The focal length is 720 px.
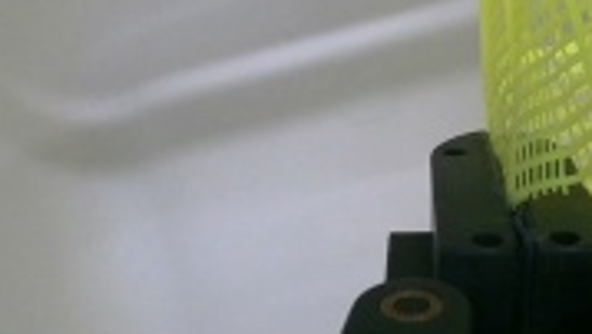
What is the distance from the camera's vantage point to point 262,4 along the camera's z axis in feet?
0.66

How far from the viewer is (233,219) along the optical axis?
0.662 ft

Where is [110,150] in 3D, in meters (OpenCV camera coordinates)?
(-0.048, -0.004, 0.207)

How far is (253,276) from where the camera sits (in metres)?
0.20

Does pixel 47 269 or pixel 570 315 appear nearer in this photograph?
pixel 570 315

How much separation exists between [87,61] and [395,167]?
85 mm

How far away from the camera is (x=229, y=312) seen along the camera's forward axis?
0.20 metres

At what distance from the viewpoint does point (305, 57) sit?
0.20 metres

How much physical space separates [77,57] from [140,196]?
0.129 ft

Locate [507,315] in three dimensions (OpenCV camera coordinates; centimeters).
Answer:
(2.6, 1.8, 8.5)

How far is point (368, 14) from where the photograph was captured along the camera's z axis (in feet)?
0.66

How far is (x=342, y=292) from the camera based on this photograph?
196mm

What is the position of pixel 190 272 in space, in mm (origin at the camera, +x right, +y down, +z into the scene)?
(-27, 29, 202)

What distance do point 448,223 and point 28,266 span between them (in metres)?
0.15

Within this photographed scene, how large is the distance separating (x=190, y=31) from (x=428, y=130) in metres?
0.07

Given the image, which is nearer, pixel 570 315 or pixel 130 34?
pixel 570 315

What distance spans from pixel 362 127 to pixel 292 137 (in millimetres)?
19

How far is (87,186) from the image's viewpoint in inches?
8.19

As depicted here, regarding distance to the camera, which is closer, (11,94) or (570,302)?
(570,302)

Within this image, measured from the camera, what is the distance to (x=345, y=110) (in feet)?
0.66

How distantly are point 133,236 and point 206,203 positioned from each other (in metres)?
0.02
